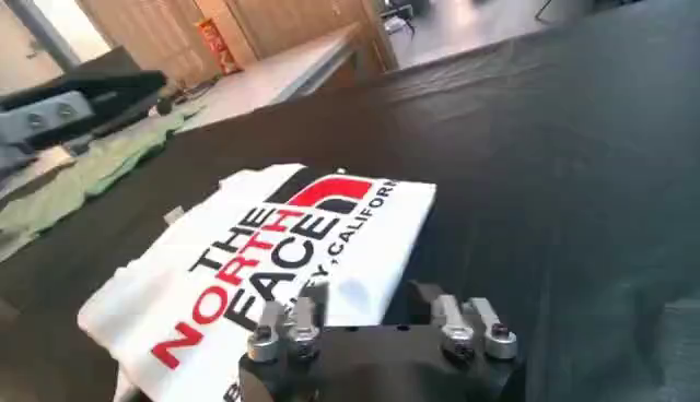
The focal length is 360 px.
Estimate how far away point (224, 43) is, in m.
1.422
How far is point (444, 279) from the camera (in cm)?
22.6
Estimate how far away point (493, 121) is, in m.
0.347
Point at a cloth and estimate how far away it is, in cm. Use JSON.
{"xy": [295, 227], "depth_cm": 28.9}
